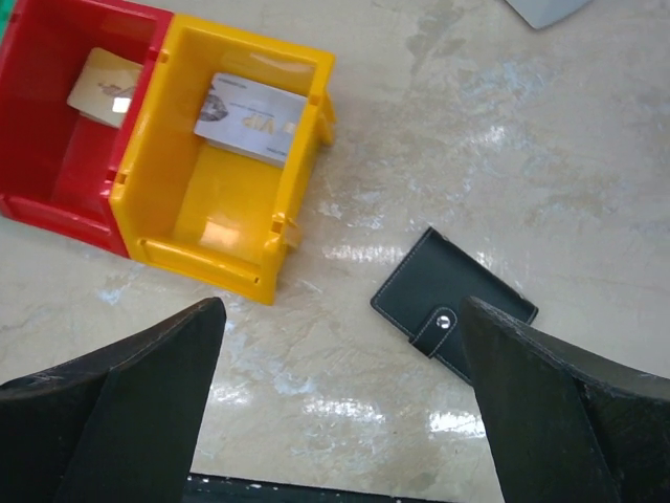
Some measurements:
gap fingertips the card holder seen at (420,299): 17.4 cm.
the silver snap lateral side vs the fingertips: Right.
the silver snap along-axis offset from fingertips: 7.8 cm.
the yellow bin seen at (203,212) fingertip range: 23.6 cm.
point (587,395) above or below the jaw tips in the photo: Below.
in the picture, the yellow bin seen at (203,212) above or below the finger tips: Above.
